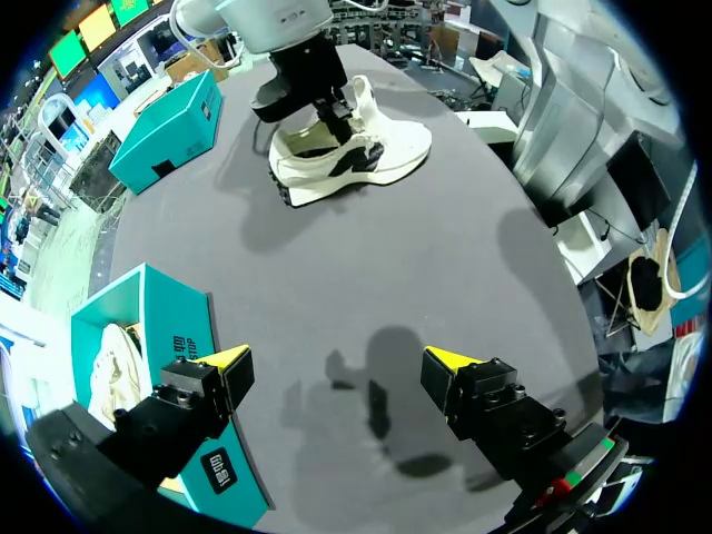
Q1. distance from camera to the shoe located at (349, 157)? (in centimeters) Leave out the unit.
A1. 32.3

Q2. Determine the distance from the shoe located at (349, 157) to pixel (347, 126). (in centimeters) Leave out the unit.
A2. 5.0

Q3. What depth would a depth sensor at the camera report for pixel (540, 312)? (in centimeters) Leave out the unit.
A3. 27.8

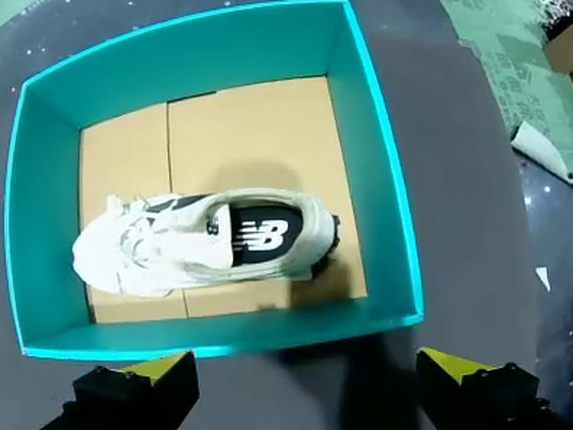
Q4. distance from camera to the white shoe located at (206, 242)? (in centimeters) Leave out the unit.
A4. 25.7

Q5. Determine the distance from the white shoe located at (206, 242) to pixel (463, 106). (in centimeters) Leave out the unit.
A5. 39.9

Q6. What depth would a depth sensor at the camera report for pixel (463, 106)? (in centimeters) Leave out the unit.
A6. 38.2

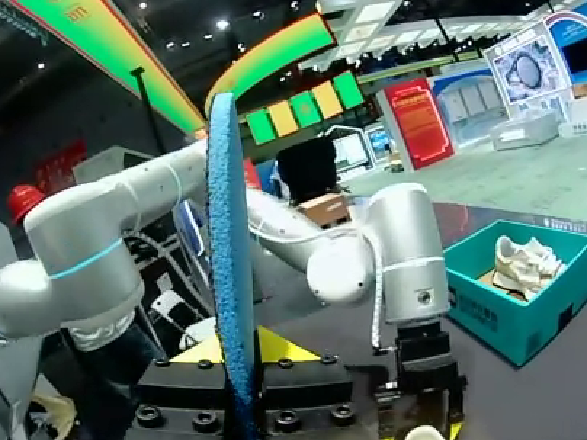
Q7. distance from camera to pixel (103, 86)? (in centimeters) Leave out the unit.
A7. 625.0

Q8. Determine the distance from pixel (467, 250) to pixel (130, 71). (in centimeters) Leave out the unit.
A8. 753.2

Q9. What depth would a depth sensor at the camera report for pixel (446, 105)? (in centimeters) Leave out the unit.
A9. 700.6

